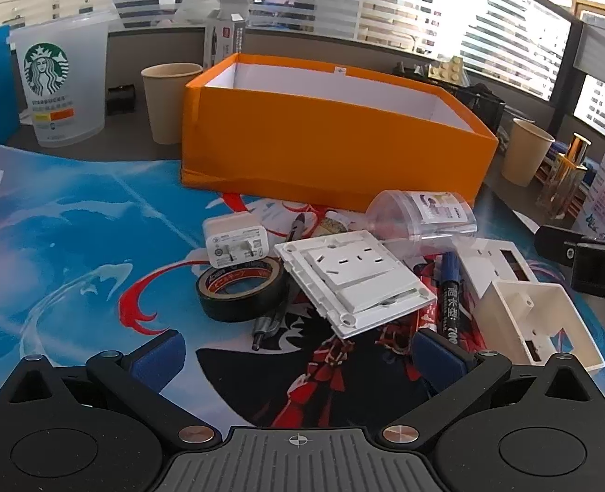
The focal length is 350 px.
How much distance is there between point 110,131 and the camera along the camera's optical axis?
1.383ft

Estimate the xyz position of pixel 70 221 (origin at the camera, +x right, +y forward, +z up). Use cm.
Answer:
(-21.0, 26.4, 2.3)

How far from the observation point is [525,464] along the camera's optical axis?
44mm

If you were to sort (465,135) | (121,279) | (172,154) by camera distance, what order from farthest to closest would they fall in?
(172,154) → (465,135) → (121,279)

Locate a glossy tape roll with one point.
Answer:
[242, 292]

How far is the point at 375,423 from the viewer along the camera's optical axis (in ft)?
0.564

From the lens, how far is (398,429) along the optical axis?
0.061 m

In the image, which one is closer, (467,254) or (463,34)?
(467,254)

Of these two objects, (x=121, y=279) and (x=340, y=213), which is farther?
(x=340, y=213)

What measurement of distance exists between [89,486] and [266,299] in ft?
0.540

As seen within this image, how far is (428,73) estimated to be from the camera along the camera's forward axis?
52.8 cm

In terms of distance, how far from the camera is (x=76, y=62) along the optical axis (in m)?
0.321

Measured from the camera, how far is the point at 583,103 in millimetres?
513

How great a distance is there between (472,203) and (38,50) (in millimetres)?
528

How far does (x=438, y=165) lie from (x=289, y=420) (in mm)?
246

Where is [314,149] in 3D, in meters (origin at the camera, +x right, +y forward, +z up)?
(0.010, 0.290, 0.082)

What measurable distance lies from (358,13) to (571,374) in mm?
593

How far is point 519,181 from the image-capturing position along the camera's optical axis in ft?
1.525
